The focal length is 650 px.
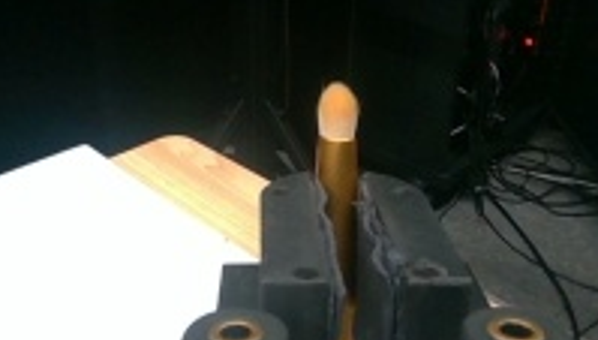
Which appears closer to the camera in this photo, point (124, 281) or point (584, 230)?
point (124, 281)

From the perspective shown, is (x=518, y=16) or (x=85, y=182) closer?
(x=85, y=182)

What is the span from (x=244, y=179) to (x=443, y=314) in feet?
1.684

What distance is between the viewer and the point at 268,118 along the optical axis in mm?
1565

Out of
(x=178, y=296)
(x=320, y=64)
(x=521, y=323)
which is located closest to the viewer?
(x=521, y=323)

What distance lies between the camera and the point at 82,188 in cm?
51.8

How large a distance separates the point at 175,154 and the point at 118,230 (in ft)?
0.508

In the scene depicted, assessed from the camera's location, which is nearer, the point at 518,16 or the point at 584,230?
the point at 584,230

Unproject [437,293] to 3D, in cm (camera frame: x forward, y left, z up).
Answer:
(7.6, -1.6, -1.4)

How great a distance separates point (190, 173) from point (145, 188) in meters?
0.074

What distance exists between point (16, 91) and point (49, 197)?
67.3cm

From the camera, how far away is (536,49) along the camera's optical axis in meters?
1.942

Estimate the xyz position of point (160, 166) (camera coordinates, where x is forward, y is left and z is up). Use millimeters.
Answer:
(596, 127, 2)

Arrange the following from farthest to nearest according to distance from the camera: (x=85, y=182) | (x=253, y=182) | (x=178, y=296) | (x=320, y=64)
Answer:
(x=320, y=64) > (x=253, y=182) > (x=85, y=182) > (x=178, y=296)

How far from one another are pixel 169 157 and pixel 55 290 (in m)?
0.221

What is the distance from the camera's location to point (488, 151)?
6.055 feet

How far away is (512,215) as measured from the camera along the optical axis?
1759 millimetres

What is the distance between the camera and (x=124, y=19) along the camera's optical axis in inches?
48.63

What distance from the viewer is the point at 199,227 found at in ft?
1.573

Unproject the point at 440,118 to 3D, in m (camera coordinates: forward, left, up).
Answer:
(1.631, -0.348, 0.125)

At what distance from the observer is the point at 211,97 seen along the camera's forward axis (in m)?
1.516

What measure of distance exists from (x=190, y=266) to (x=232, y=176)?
16.0 cm

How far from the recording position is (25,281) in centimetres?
41.8
